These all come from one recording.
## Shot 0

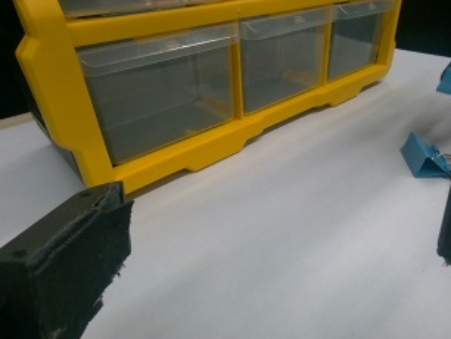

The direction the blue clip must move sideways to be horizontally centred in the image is left.
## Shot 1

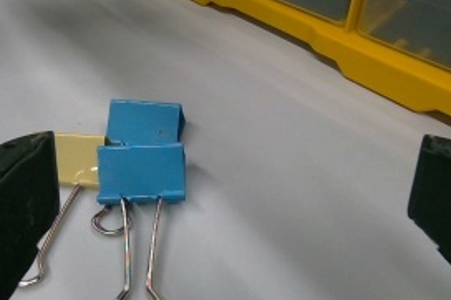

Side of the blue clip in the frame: left.
